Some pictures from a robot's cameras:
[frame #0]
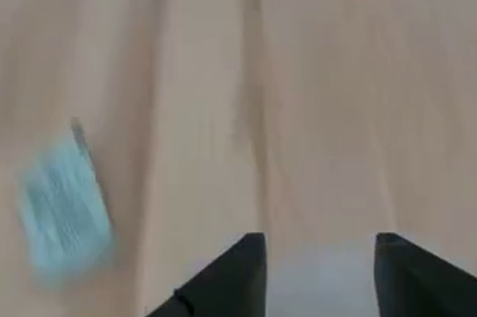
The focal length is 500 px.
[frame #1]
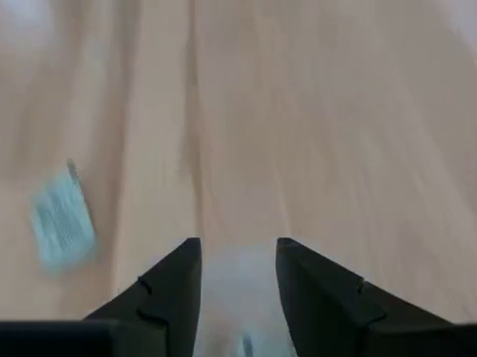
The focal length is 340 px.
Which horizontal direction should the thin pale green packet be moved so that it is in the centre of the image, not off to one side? right
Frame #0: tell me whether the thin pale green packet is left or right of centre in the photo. left
